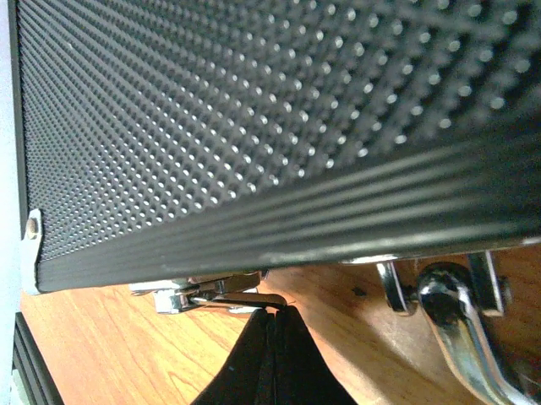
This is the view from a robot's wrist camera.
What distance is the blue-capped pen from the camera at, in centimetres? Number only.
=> Not in the image
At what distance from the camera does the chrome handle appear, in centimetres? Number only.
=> 6.1
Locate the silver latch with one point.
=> (x=199, y=291)
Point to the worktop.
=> (x=102, y=355)
